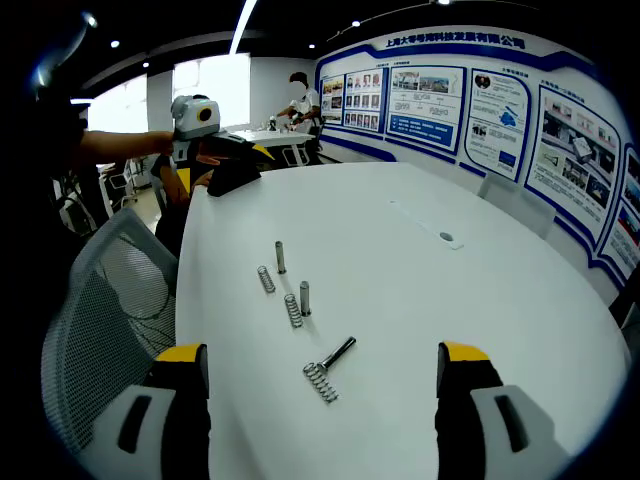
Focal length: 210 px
Question: Work out which of point (387, 224) and point (384, 76) is closer to the camera.
Answer: Point (387, 224)

Question: Okay, point (252, 90) versus point (456, 246): which one's closer to the camera?
Answer: Point (456, 246)

Question: Camera-to-point (451, 96) range? I need it in meters. A rough figure will do.
Answer: 1.5 m

Question: Tell me the distance between point (387, 224) and point (311, 158). I need it in meters. A rough figure will do.
Answer: 2.4 m

Question: What distance separates point (269, 403) from the camera? I need it in meters. A rough figure will do.
Answer: 0.2 m

Question: what is distance between point (451, 96) and point (384, 76)
I need it in meters. A rough figure will do.
Answer: 1.2 m

Question: the depth at point (311, 158)? I need it in meters. A rough figure will do.
Answer: 2.6 m

